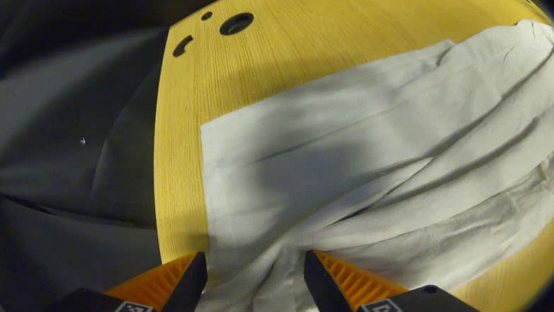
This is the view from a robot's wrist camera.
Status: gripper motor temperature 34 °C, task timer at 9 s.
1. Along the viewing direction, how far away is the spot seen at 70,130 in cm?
35.0
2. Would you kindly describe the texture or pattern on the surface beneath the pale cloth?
It has a fine, streaky wood-grain pattern.
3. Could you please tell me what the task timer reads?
The task timer reads 9 s.
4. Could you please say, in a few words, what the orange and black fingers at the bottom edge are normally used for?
Gripping and holding objects
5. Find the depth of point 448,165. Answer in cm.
12.5
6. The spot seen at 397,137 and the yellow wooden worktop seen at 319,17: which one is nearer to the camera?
spot seen at 397,137
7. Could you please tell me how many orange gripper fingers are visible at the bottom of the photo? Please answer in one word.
Two
